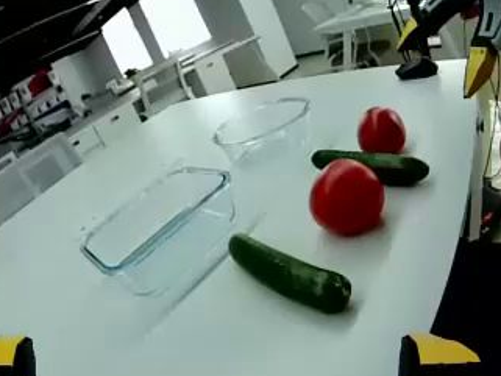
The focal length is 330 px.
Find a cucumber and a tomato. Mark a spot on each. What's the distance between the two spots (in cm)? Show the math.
Cucumber: pixel (295, 280), depth ≈ 25.0 cm
Tomato: pixel (348, 191), depth ≈ 27.9 cm
Difference in the image plane ≈ 8.9 cm
Depth difference = 27.9 - 25.0 = 2.9 cm
Distance = sqrt(difference in the image plane^2 + depth difference^2) = sqrt(8.9^2 + 2.9^2) = 9.4 cm
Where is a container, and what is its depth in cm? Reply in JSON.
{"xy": [161, 241], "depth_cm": 33.3}
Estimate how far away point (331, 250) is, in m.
0.299
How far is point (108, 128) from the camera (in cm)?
252.7
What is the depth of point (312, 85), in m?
0.814
